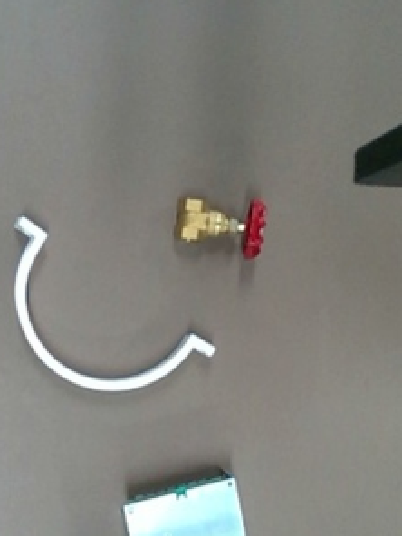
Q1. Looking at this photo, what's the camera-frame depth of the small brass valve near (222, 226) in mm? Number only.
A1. 606

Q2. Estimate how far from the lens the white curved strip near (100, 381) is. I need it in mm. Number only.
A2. 575

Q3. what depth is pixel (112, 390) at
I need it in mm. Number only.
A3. 598

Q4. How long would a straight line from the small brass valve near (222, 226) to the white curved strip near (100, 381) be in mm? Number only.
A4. 167

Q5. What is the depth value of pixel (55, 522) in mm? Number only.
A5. 577

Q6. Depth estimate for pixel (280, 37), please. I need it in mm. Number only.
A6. 659

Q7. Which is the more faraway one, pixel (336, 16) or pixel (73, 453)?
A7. pixel (336, 16)

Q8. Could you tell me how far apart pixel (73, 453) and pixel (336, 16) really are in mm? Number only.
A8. 457

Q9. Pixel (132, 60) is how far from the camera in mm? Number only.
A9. 621

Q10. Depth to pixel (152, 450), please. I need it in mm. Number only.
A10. 604

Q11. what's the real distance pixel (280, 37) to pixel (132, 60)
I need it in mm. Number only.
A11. 137

